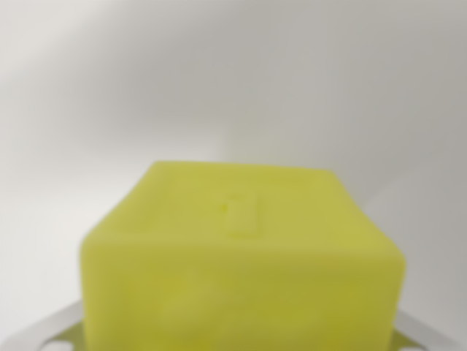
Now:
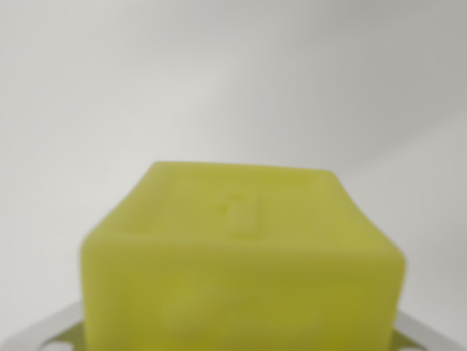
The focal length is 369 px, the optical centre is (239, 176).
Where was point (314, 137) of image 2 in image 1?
[406, 233]
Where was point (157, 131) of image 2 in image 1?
[48, 221]
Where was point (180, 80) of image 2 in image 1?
[92, 106]
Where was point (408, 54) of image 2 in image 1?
out of view
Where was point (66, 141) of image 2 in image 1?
out of view
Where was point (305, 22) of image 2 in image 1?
out of view
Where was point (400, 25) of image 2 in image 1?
out of view
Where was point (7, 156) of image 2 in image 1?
out of view
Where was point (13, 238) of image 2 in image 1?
out of view
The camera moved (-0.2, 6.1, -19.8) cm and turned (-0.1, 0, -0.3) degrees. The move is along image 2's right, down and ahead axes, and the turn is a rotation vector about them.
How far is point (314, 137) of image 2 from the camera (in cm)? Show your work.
In image 1: (406, 233)
Lens distortion: small
With the camera's turn undone = (406, 233) rotated by (0.1, 0, 0.3) degrees = (406, 233)
Disparity in y = 233 - 137 = 96 px
Pixels from centre = 233 - 176 = 57 px
Depth = (focal length * move down - pixels from centre * move ahead) / disparity = (369 * 6.1 - 57 * (-19.8)) / 96 = (2250.9 - (-1128.6)) / 96 = 3379.5 / 96 = 35.2 cm
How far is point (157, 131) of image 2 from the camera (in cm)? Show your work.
In image 1: (48, 221)
Lens distortion: small
With the camera's turn undone = (48, 221) rotated by (0.1, 0, 0.3) degrees = (48, 219)
Disparity in x = 48 - 157 = -109 px
Pixels from centre = 48 - 239 = -191 px
Depth = (focal length * move right - pixels from centre * move ahead) / disparity = (369 * (-0.2) - (-191) * (-19.8)) / (-109) = (-73.8 - 3781.8) / (-109) = -3855.6 / (-109) = 35.4 cm
